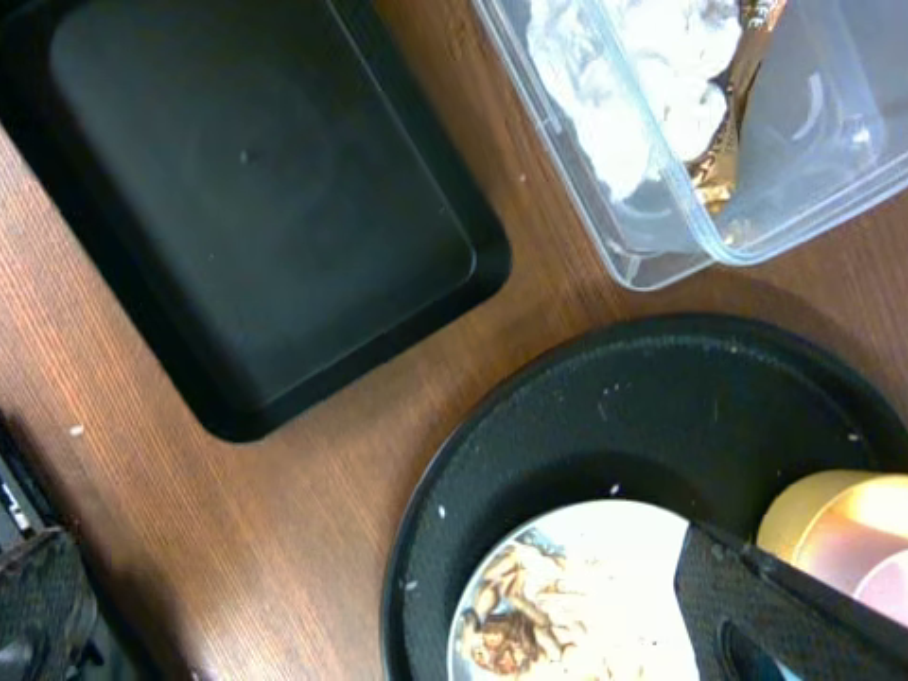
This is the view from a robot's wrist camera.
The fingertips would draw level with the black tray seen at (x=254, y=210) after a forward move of 11 inches.
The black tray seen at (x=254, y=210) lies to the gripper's left.
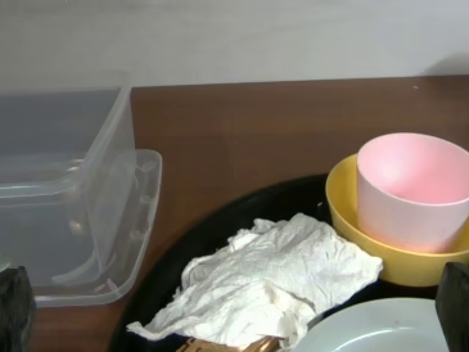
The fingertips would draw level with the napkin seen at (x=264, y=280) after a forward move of 5 inches.
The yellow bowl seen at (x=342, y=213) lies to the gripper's right.
